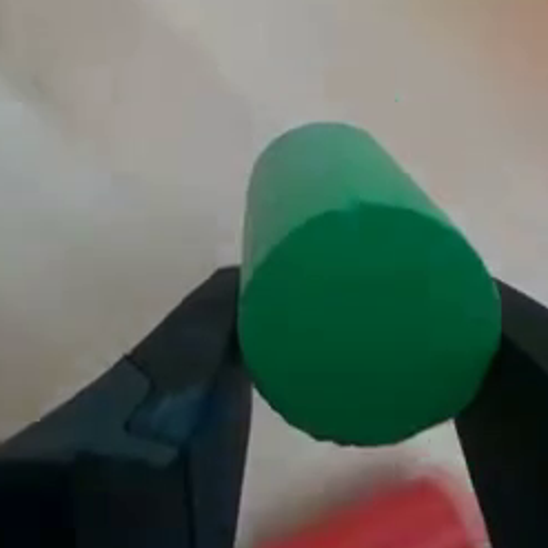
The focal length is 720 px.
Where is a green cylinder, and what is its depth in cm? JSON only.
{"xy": [369, 300], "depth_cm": 7.7}
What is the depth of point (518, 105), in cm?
24.3
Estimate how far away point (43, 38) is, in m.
0.215
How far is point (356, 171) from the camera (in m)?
0.092
